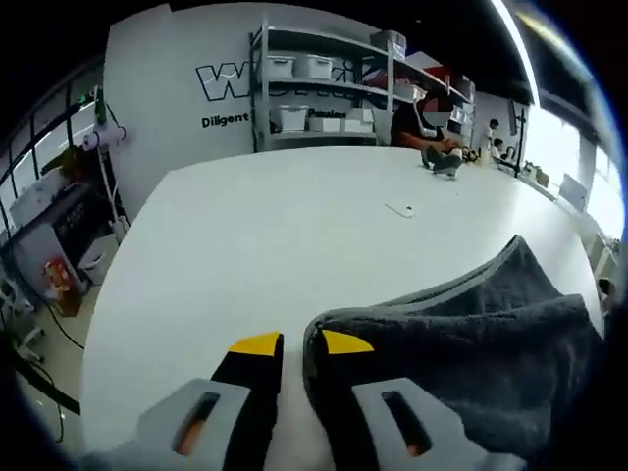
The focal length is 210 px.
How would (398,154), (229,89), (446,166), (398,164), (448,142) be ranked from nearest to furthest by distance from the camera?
(446,166)
(398,164)
(398,154)
(448,142)
(229,89)

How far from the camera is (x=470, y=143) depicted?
10.743 feet

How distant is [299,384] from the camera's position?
4.54 inches

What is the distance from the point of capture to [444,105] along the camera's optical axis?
0.928 metres

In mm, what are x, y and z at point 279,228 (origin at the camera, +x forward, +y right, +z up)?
(283, -40, 13)

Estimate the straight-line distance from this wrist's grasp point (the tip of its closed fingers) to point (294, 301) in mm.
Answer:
58

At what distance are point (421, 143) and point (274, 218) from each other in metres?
1.216

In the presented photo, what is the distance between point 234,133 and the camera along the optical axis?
2.017 metres

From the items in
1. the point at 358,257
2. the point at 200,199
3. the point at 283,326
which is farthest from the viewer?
the point at 200,199

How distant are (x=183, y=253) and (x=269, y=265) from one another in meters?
0.120

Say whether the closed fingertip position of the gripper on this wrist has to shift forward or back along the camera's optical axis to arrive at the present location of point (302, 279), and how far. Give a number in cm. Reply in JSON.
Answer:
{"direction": "forward", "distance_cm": 8.0}

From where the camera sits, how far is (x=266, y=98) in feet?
4.704

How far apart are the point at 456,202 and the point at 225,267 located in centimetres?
47.8

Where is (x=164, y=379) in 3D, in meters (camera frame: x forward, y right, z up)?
(0.103, -0.113, -0.111)

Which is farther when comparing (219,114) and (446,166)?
(219,114)

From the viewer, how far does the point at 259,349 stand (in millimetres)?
88

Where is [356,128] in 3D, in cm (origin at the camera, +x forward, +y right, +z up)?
(201.3, 53.2, 120.7)

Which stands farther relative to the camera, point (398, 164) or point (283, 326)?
point (398, 164)

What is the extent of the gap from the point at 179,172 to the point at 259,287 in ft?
2.121

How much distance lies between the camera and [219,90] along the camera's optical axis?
1.658 metres

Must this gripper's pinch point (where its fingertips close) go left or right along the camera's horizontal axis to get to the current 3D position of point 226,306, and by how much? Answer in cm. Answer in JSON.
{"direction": "left", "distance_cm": 7.3}

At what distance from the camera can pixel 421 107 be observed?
1.059 m

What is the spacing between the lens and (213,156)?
2044 millimetres

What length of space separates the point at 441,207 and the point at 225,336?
419 millimetres

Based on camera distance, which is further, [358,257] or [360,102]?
[360,102]

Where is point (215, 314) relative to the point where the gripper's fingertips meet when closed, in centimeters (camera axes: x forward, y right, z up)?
(4.0, -8.1, -1.8)

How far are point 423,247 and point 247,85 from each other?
2.409 metres
